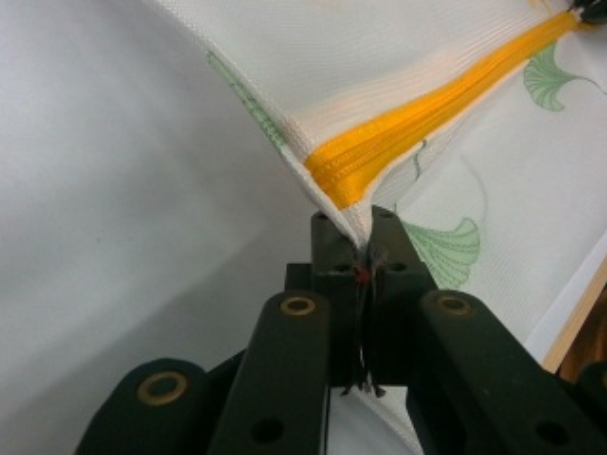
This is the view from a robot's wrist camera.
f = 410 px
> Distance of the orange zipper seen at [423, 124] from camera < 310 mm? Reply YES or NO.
YES
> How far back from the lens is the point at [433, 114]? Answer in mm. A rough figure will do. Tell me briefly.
Close to 171 mm.
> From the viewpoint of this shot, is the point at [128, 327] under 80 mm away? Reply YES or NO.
NO
